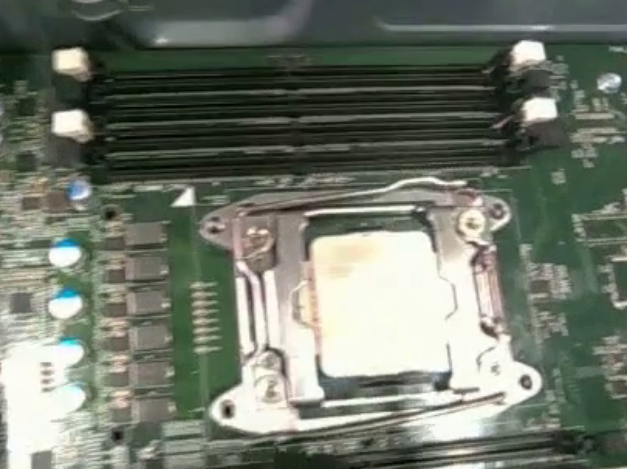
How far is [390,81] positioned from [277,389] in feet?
0.36

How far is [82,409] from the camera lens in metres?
0.17

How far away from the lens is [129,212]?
0.19m

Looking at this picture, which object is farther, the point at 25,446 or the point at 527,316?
the point at 527,316

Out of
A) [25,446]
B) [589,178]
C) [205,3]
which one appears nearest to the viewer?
[25,446]

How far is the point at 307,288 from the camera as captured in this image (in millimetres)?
188

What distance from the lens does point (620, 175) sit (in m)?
0.23

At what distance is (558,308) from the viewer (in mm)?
209

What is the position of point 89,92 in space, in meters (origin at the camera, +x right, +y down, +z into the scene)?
(-0.068, -0.043, 0.183)

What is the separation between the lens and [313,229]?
19.6cm

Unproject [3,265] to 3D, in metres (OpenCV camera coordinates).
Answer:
(-0.094, 0.009, 0.180)

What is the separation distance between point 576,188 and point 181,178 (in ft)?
0.45

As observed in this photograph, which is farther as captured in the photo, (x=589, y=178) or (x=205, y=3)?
(x=589, y=178)

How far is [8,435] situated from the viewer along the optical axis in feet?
0.55

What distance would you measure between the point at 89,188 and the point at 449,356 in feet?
0.40

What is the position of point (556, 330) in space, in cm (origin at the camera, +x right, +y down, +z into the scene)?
(8.0, 3.2, 20.7)

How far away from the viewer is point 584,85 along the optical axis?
0.765 feet

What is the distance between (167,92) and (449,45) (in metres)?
0.10

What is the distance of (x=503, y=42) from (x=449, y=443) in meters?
0.14

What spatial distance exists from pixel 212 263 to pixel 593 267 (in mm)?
129

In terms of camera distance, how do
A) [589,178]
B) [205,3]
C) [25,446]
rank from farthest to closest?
[589,178] > [205,3] > [25,446]

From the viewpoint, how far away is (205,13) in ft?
0.66

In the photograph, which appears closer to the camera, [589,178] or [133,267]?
[133,267]
